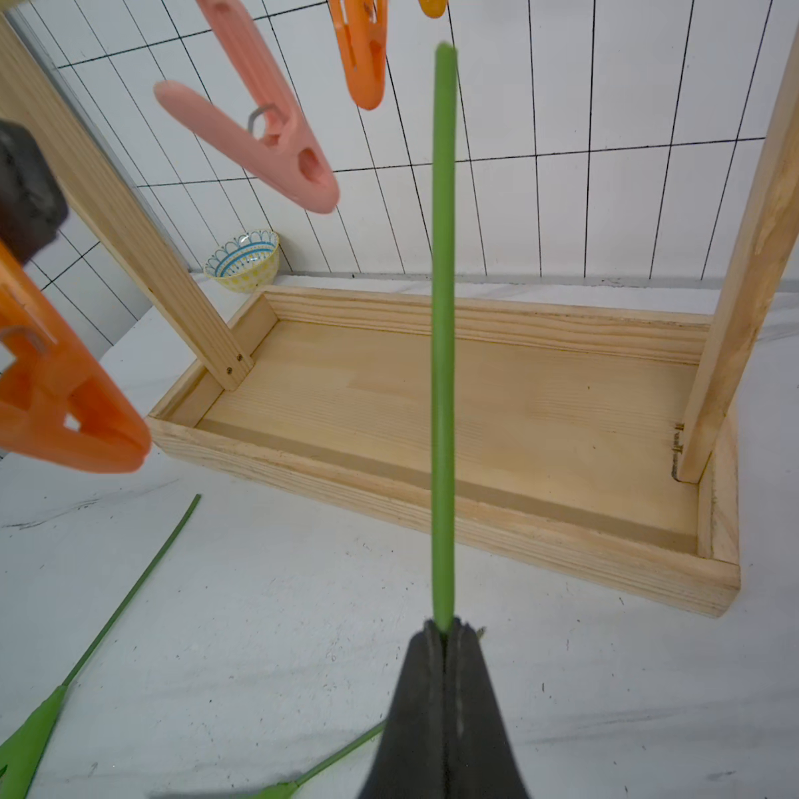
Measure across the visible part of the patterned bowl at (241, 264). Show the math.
Actual size ≈ 10.9 cm
Edges: (214, 278), (278, 248)
Apparent size = √((278 − 214)² + (278 − 248)²) = 71 px
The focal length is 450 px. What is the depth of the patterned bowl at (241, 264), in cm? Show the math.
Depth = focal length × actual size / apparent size = 450 × 10.9 / 71 = 69.1 cm
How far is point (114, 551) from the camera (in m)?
0.46
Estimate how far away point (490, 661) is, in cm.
32.4
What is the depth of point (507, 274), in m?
0.62
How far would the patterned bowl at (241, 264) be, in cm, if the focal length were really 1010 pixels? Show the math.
Depth = focal length × actual size / apparent size = 1010 × 10.9 / 71 = 155.1 cm
